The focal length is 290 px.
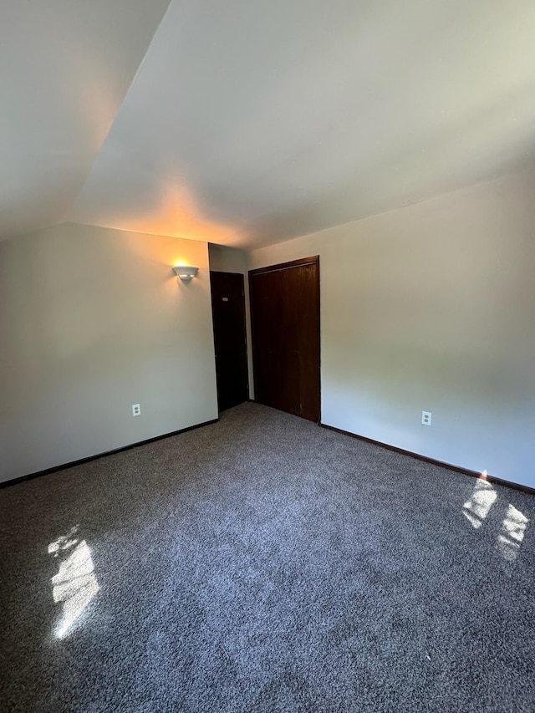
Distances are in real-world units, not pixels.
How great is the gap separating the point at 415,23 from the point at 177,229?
2459mm

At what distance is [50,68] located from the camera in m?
0.93

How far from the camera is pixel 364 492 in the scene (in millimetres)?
2225

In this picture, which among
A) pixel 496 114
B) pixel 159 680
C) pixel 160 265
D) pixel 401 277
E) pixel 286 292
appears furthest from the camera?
pixel 286 292

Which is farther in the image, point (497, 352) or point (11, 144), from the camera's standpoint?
point (497, 352)

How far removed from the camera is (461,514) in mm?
1942

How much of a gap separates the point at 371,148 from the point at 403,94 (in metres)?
0.38

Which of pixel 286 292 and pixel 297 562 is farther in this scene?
pixel 286 292

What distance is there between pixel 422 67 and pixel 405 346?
201 cm

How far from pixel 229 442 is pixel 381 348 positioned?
188 centimetres

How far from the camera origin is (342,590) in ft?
4.72

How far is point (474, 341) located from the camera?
2270 millimetres

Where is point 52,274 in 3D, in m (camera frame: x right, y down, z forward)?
(-1.89, -0.72, 2.53)

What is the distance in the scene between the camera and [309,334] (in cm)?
355

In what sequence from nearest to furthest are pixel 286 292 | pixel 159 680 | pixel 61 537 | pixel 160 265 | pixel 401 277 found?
pixel 159 680 < pixel 61 537 < pixel 401 277 < pixel 160 265 < pixel 286 292

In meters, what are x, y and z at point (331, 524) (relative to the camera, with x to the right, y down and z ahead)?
(0.42, 1.11, 1.90)

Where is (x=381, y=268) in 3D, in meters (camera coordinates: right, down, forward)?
(1.09, -0.84, 2.76)

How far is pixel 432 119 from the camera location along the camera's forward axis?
54.1 inches

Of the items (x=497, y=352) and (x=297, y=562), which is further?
(x=497, y=352)

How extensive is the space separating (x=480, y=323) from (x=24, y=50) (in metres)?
2.80

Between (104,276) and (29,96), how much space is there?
193cm

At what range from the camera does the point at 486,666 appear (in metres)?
1.11

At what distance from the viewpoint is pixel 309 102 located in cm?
122
